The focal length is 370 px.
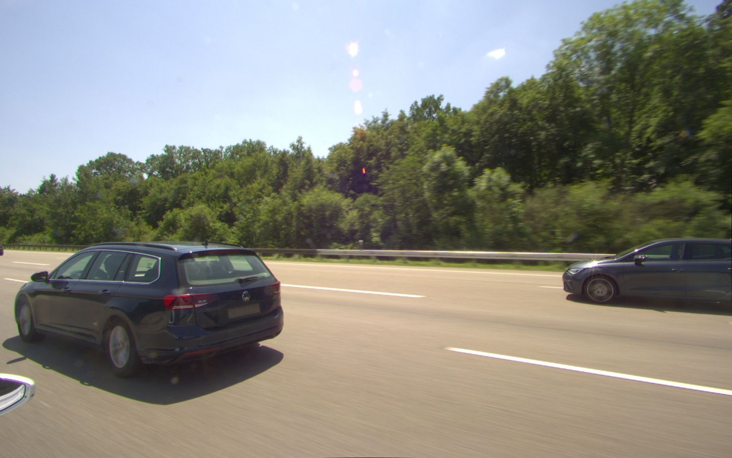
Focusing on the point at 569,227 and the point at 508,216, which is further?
the point at 508,216

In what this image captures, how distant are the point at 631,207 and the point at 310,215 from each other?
71.3 ft

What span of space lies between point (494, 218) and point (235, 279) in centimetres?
2363

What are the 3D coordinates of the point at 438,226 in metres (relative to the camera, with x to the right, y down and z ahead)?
(4.84, -0.64, 25.28)

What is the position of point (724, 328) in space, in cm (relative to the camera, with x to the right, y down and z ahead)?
(594, 148, 622)

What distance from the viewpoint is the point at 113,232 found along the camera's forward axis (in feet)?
165

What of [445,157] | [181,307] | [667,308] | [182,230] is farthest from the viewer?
[182,230]

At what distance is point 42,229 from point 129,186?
61.0ft

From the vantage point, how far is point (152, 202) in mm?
69170

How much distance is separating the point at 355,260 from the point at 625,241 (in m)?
14.8

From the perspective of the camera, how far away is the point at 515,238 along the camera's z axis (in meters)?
23.4

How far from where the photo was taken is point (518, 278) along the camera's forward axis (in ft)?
45.3

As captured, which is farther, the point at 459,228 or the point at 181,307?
the point at 459,228

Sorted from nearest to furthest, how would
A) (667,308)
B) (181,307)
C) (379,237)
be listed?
(181,307)
(667,308)
(379,237)

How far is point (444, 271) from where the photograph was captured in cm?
1706

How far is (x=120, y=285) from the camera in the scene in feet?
13.9

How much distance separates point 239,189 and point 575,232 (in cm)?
4751

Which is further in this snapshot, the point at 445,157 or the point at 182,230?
the point at 182,230

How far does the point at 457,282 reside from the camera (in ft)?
41.7

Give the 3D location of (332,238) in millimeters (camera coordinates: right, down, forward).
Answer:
(-2777, 224, 30495)

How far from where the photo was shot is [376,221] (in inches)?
1146

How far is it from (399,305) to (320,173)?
1579 inches

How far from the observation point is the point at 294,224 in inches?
1284
